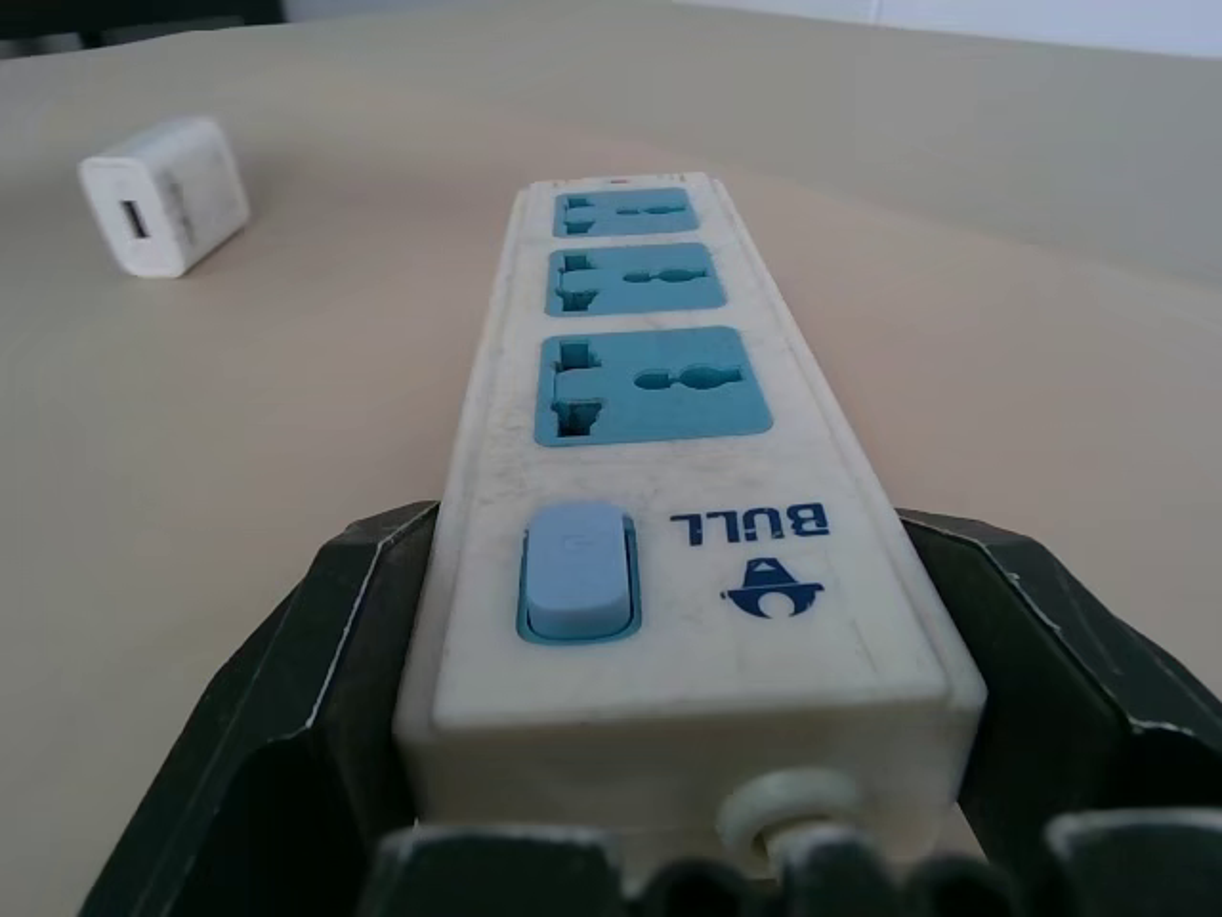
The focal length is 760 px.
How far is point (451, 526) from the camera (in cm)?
8.4
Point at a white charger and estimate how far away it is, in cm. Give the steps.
Pixel: (167, 195)
Opposite edges: (102, 232), (236, 167)
Size in pixels = √((236 − 102)² + (232 − 167)²) = 149 px
True size ≈ 4.9 cm
Distance from the camera = focal length × true size ÷ size in pixels = 760 × 4.9 ÷ 149 = 25.0 cm
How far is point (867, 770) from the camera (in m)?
0.069
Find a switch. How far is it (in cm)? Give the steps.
Pixel: (575, 577)
Opposite edges: (524, 570), (629, 570)
Size in pixels = 629 − 524 = 105 px
True size ≈ 1.0 cm
Distance from the camera = focal length × true size ÷ size in pixels = 760 × 1.0 ÷ 105 = 7.2 cm
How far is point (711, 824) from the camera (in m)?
0.071
